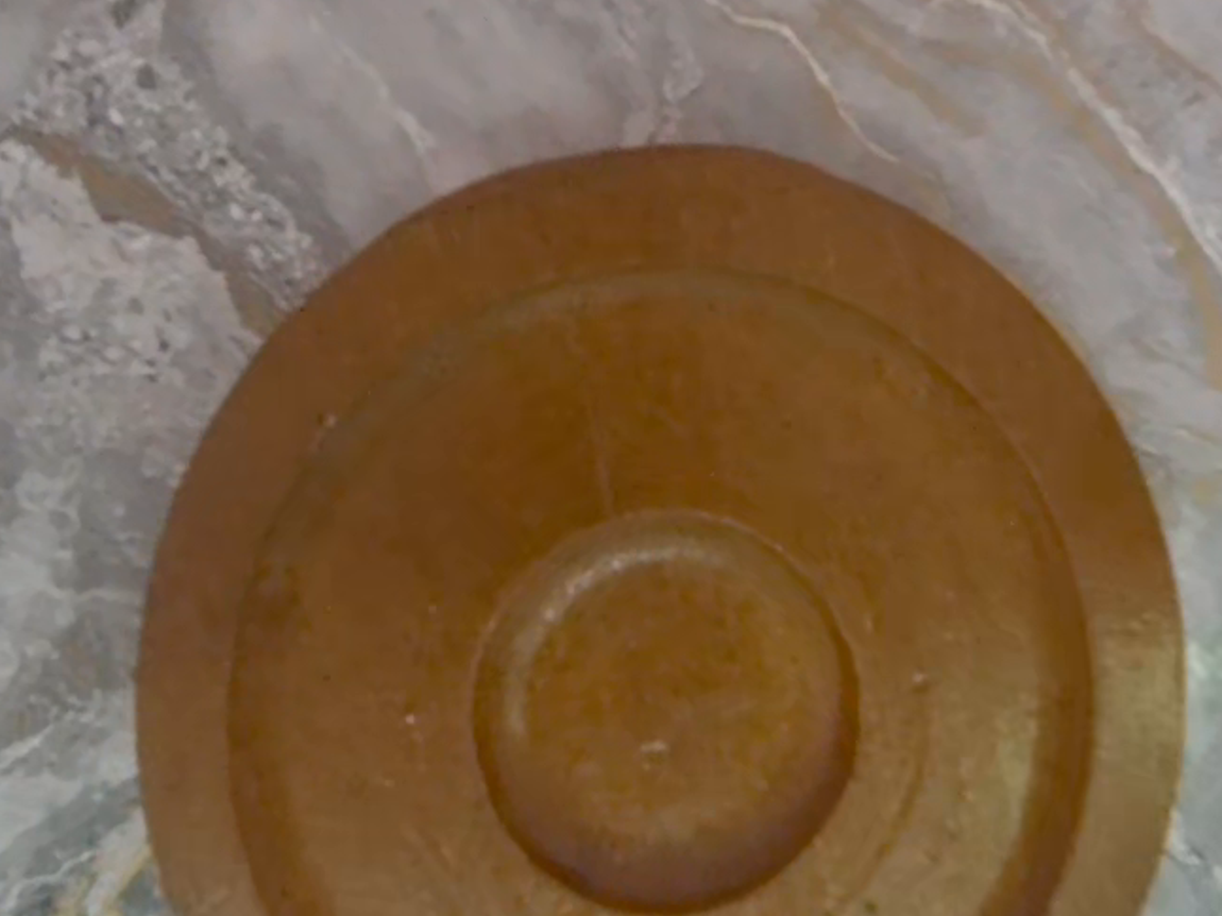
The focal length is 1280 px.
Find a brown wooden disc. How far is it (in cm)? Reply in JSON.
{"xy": [656, 688], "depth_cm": 13.6}
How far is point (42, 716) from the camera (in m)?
0.139
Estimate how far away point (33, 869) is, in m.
0.140
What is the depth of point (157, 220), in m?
0.134
